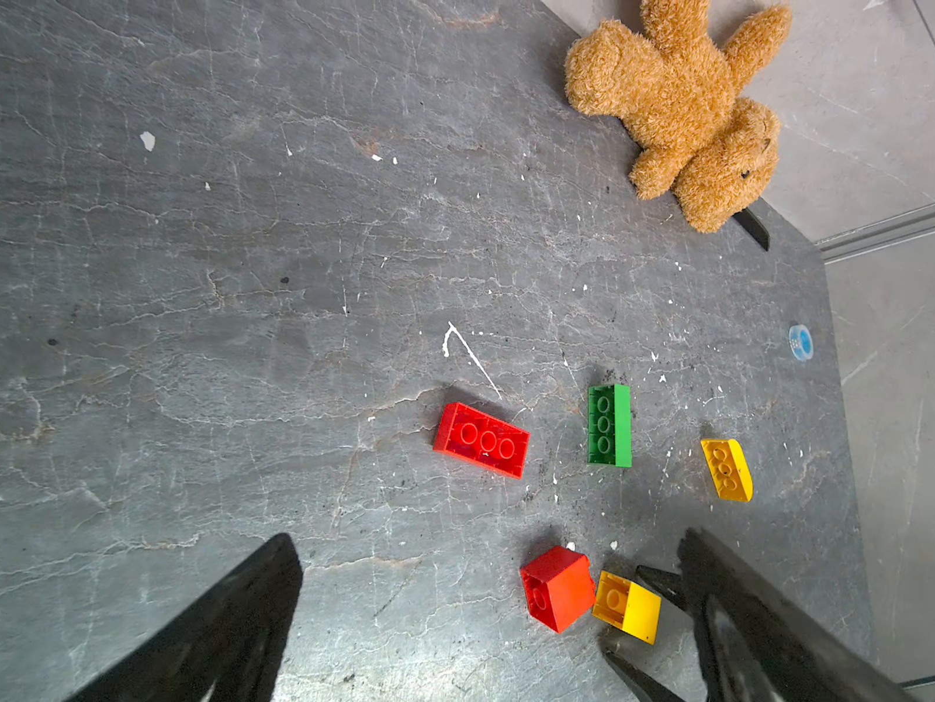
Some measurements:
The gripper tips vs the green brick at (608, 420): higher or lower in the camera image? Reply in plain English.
The gripper tips are lower in the camera image.

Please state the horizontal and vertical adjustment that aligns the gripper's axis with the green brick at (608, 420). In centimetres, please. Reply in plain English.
To center the green brick at (608, 420) on the tool axis, the gripper moves 10.0 centimetres right and 12.4 centimetres down.

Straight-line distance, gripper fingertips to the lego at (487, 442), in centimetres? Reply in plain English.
The separation between the fingertips and the lego at (487, 442) measures 18.1 centimetres.

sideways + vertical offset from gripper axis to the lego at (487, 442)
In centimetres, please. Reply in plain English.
The sideways and vertical offset from the gripper's axis to the lego at (487, 442) is 0.3 centimetres left and 9.9 centimetres down.

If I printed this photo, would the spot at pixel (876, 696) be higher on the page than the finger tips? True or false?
False.

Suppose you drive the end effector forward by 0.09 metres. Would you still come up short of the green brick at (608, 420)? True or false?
true

